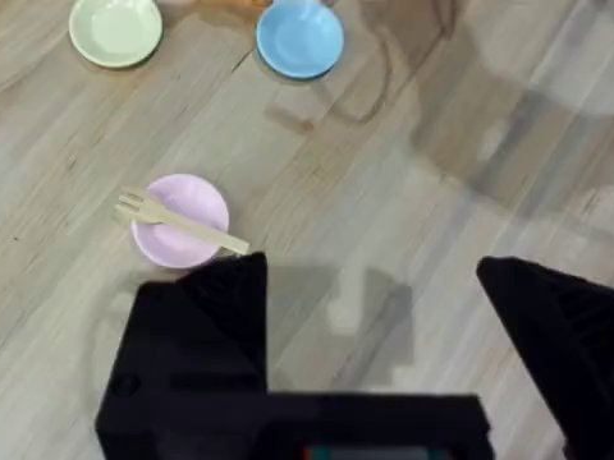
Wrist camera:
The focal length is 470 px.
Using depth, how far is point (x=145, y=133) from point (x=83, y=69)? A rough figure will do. Straight line: 80 mm.
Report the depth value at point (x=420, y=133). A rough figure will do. The camera is 437 mm from point (x=420, y=133).
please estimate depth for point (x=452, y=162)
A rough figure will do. I'd estimate 437 mm.
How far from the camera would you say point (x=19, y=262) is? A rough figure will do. Somewhere near 359 mm.
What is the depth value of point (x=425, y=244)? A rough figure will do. Depth: 419 mm.
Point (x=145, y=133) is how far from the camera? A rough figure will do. That's 395 mm.
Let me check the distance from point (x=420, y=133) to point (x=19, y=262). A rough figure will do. Close to 363 mm.
